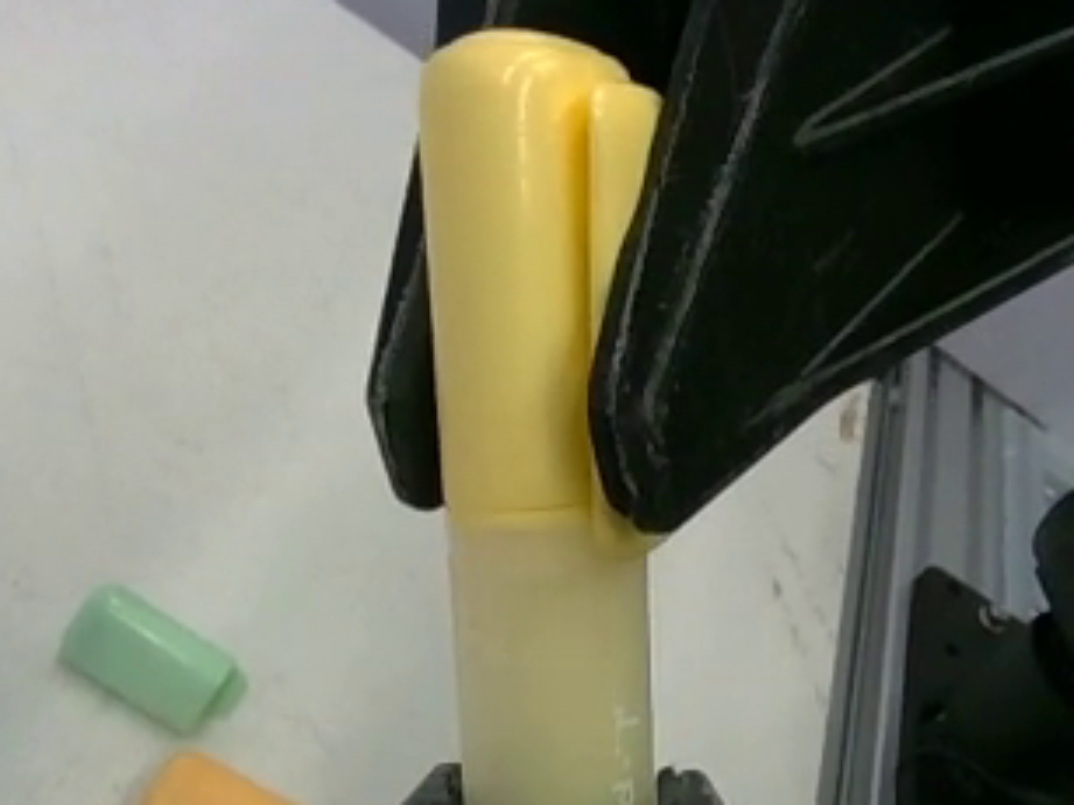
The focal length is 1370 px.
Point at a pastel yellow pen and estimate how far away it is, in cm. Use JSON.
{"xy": [530, 120], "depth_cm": 10.8}
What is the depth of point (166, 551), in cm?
38.4
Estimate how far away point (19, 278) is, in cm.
41.6
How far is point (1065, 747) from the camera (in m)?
0.466
